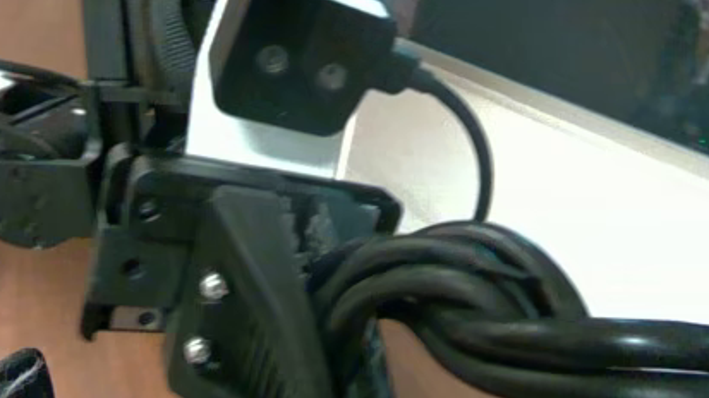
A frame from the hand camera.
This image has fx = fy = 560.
| the point at x=699, y=91 depth value | 26.0 inches. |
| the point at x=69, y=294 vs the point at x=158, y=227 nearer | The point at x=158, y=227. |
| the point at x=392, y=357 depth value | 32.4 inches. |
